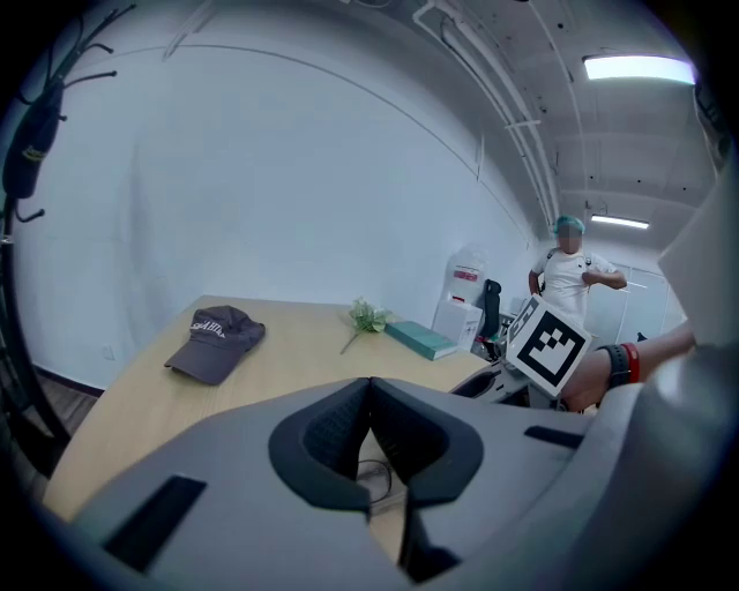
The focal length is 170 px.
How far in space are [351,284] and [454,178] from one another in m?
1.432

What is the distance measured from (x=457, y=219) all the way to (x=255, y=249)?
1.695 metres

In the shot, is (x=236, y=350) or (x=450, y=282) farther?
(x=450, y=282)

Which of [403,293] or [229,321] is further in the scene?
[403,293]

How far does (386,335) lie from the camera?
70.5 cm

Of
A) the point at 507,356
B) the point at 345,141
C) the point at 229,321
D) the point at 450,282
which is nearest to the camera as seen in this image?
the point at 507,356

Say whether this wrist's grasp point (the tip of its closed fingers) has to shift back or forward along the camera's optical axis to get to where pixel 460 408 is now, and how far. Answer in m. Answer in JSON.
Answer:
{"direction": "back", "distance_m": 0.044}

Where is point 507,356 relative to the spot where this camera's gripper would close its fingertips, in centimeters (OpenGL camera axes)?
(12.7, -0.9, -3.1)

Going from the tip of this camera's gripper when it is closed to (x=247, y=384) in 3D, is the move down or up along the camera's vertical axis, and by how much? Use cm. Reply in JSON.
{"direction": "down", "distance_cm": 12.8}

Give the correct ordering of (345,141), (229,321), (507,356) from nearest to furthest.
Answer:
(507,356)
(229,321)
(345,141)

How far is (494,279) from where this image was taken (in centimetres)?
228.7

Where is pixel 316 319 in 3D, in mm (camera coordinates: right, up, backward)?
(-230, -113, -731)

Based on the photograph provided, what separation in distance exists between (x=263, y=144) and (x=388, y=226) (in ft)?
2.929

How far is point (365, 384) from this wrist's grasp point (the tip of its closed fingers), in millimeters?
15

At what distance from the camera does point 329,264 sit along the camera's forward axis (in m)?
1.001

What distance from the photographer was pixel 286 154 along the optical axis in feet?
2.396

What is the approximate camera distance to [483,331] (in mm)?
2099

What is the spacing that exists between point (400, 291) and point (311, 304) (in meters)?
0.688

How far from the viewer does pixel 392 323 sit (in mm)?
756

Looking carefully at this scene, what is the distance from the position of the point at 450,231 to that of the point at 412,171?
660 millimetres

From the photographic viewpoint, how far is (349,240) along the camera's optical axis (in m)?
1.028

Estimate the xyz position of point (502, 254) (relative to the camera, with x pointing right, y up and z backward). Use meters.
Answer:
(2.038, 0.593, -2.289)

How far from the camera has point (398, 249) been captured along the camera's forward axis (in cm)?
123.9

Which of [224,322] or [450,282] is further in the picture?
[450,282]

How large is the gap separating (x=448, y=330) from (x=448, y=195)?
1252 millimetres

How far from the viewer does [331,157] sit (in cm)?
85.2

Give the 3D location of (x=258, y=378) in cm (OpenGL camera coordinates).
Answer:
(-23.4, -17.8, -30.7)
